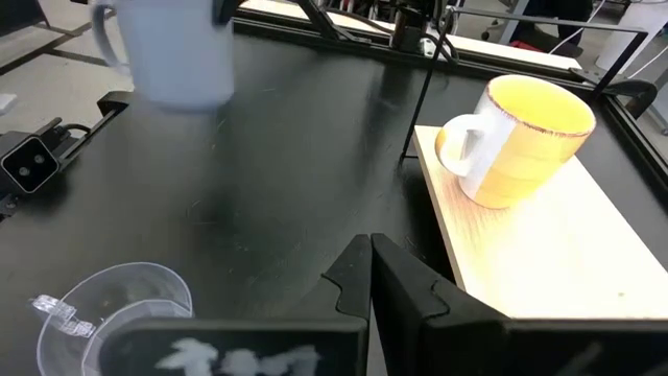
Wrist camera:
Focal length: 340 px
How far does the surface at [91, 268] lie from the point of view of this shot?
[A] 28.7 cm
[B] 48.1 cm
A
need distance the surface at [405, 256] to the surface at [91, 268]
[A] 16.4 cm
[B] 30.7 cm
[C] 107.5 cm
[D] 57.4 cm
B
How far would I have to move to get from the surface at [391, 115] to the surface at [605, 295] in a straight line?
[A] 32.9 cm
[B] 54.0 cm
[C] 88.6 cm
A
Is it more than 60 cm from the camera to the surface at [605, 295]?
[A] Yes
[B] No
B
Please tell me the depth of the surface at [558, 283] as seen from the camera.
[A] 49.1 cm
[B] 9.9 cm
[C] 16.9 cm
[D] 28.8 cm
D
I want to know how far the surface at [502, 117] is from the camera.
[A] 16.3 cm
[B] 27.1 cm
B
